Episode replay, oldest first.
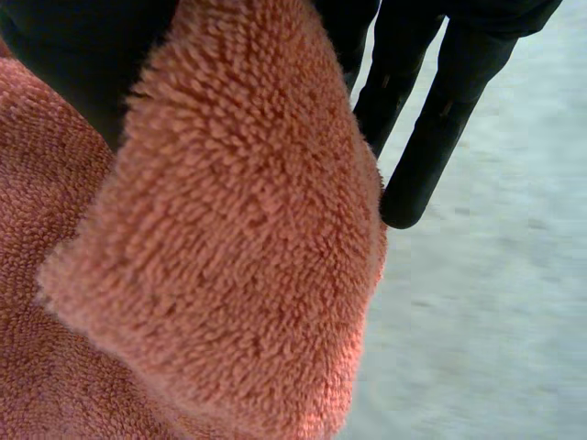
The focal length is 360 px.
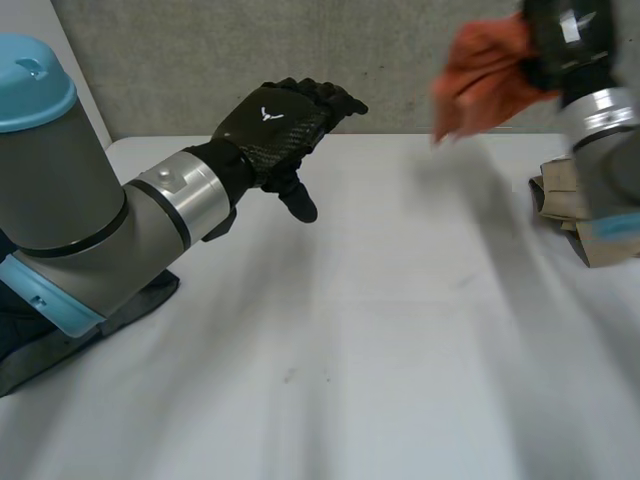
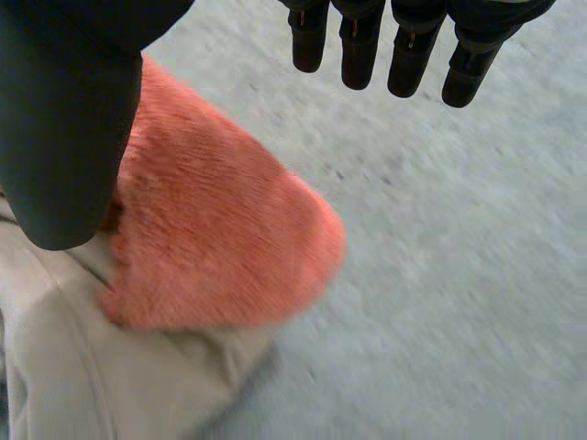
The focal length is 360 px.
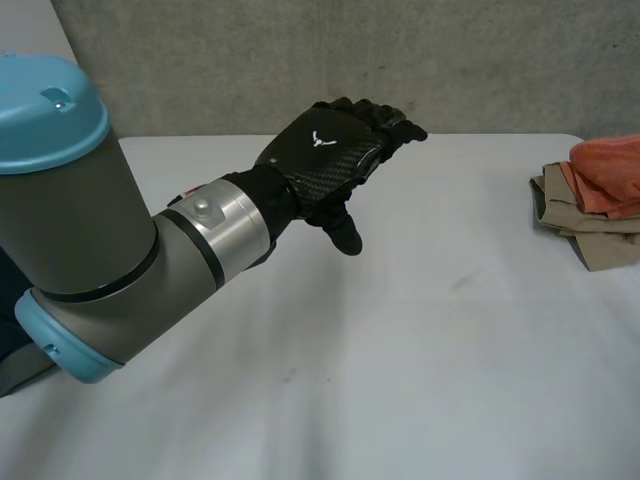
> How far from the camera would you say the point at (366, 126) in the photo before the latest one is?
0.562 meters
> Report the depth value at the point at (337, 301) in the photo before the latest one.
0.587 meters
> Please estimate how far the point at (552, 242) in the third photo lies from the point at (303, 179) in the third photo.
0.404 meters
